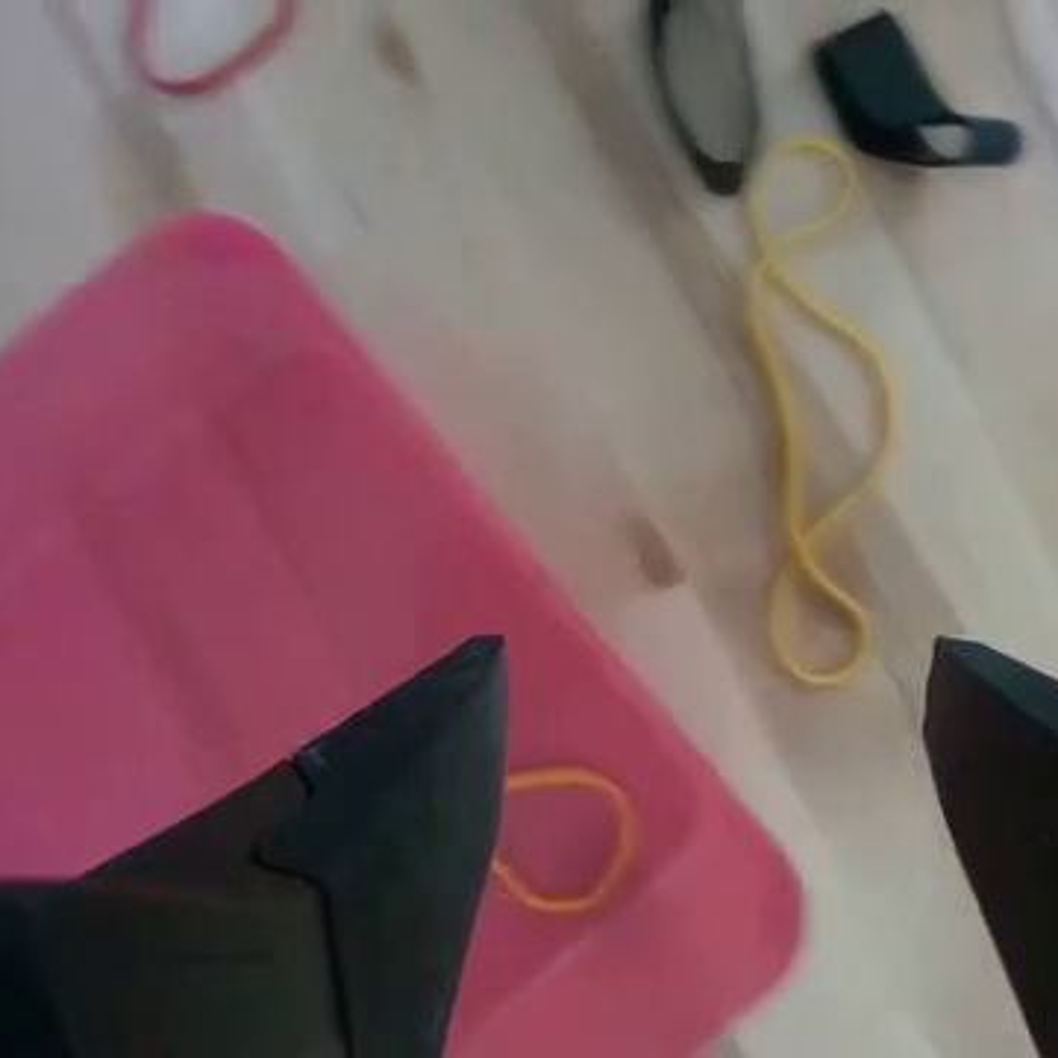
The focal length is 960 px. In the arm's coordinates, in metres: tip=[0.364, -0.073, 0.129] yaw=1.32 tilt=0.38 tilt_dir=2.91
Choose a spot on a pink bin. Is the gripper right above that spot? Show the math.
Pink bin: pixel (168, 542)
Where the gripper would land: (690, 610)
Error right in the image ≈ -0.133 m
Error up in the image ≈ 0.018 m
Image right, in the arm's axes = (cos(yaw), sin(yaw)) = (cos(1.32), sin(1.32)) = (0.248, 0.969)
Image up, in the arm's axes = (-sin(yaw), cos(yaw)) = (-0.969, 0.248)
Move = error right × image right + error up × image up = -0.133 × (0.248, 0.969) + 0.018 × (-0.969, 0.248) = (-0.050, -0.124) m
New position = tip + move = (0.364, -0.073) + (-0.050, -0.124) = (0.314, -0.197) m
Length of the move = √((-0.050)² + (-0.124)²) = 0.134 m
Lined up (within 0.02 m)? 0.134 ≥ 0.02, so no
